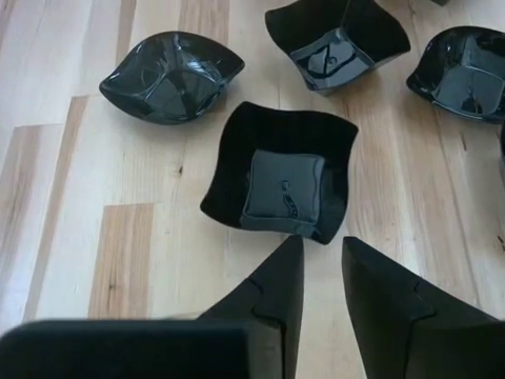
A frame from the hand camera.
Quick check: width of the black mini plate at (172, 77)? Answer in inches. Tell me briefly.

Roughly 3.3 inches.

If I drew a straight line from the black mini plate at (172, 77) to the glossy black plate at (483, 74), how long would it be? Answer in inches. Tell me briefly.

Close to 9.3 inches.

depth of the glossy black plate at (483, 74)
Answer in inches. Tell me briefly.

It's about 10.0 inches away.

